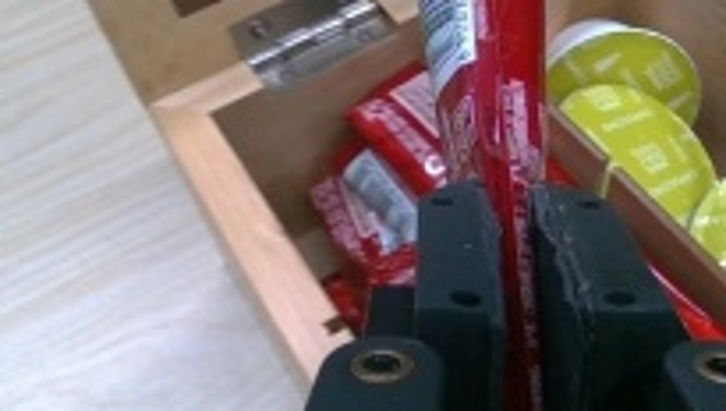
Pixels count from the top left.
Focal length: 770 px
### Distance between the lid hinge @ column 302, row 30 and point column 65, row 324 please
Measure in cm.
12.2

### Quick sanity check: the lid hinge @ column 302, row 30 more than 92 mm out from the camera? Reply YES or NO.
YES.

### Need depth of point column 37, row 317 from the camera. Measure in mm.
254

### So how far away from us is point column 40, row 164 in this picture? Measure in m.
0.292

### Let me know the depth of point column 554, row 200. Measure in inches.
3.8

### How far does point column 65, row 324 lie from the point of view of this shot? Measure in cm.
25.1

